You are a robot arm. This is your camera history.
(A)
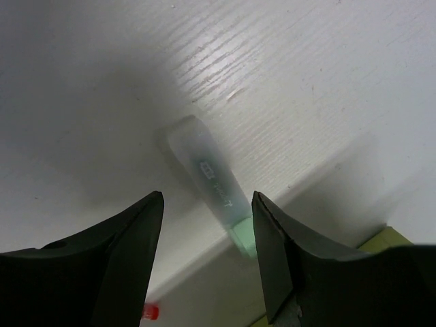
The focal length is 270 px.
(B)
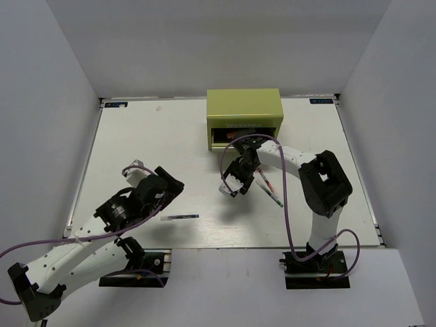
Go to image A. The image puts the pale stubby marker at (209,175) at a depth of 16 centimeters.
